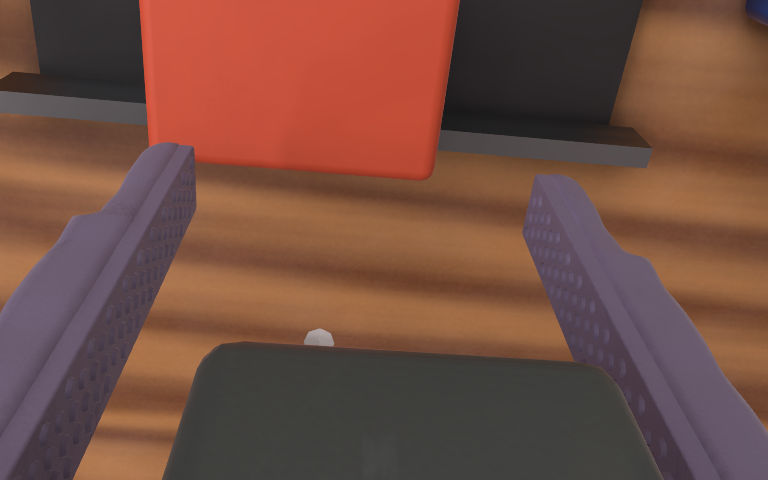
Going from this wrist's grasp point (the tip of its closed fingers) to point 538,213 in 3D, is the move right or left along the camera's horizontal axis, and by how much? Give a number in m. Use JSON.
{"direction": "right", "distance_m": 0.041}

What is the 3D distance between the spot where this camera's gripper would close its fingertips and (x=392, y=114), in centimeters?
2.8

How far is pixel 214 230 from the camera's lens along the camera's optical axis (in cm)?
30.1

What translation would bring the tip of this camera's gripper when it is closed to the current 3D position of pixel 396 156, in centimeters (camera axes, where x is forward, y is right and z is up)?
(2.3, 0.8, 1.1)

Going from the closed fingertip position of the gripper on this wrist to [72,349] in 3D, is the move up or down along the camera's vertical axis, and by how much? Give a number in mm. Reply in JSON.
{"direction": "down", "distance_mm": 27}

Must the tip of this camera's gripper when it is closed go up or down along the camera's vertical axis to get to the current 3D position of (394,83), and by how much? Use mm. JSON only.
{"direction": "up", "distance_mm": 29}

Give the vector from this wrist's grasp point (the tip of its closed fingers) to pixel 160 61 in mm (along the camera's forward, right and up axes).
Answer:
(8, -52, 34)

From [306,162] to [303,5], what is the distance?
1.65 inches

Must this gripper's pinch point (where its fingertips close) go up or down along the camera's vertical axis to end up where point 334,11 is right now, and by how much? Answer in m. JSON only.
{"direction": "up", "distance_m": 0.045}

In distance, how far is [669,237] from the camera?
310 millimetres

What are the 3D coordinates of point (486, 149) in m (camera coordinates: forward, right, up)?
(0.256, 0.038, 0.034)

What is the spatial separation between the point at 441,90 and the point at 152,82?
0.247ft

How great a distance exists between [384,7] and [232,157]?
0.189 feet

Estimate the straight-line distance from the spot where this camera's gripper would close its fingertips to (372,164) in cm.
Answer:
2.6

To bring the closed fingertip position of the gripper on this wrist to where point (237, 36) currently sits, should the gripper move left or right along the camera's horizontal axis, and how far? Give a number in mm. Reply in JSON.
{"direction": "left", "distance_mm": 32}

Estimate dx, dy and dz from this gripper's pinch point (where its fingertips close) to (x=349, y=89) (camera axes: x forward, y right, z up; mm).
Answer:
(13, -4, 28)

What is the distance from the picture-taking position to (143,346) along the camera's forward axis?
332 mm

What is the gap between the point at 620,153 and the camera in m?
0.258

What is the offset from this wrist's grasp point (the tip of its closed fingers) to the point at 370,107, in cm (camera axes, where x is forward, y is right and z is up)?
(1.6, 0.1, 2.3)

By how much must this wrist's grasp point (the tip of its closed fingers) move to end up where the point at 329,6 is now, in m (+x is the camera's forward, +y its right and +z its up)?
(0.003, -0.009, 0.046)
